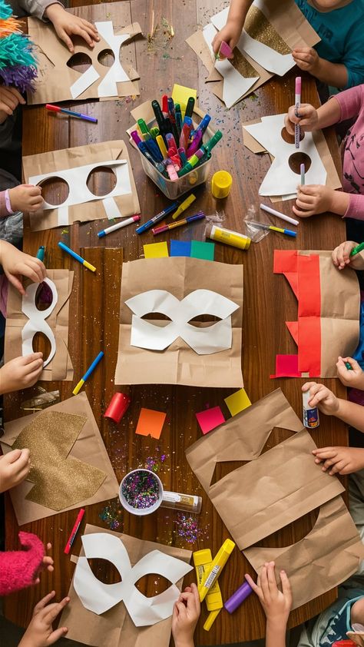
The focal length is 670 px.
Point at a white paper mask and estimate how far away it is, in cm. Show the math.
Pixel: (130, 577)
Opposite edges: (77, 565), (177, 597)
Span in pixels = sqrt((177 - 77)^2 + (597 - 565)^2) = 105 px
Actual span: about 20.3 cm
Distance from the camera = focal length * actual span / span in pixels = 670 * 20.3 / 105 = 129.5 cm
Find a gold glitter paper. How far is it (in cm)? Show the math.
Pixel: (56, 462)
Opposite edges: (43, 413), (70, 505)
Span in pixels = sqrt((70 - 43)^2 + (505 - 413)^2) = 96 px
Actual span: about 19.0 cm
Distance from the camera = focal length * actual span / span in pixels = 670 * 19.0 / 96 = 132.6 cm
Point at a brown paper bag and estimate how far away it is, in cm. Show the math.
Pixel: (264, 475)
Opposite edges: (241, 412), (281, 527)
Span in pixels = sqrt((281 - 241)^2 + (527 - 412)^2) = 122 px
Actual span: about 23.8 cm
Distance from the camera = focal length * actual span / span in pixels = 670 * 23.8 / 122 = 130.7 cm
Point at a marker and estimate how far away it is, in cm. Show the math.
Pixel: (296, 109)
Opposite edges: (296, 147), (298, 76)
Span in pixels = sqrt((298 - 296)^2 + (147 - 76)^2) = 71 px
Actual span: about 14.5 cm
Distance from the camera = focal length * actual span / span in pixels = 670 * 14.5 / 71 = 136.8 cm
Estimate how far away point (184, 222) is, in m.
1.344
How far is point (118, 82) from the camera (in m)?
1.385
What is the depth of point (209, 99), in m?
1.376
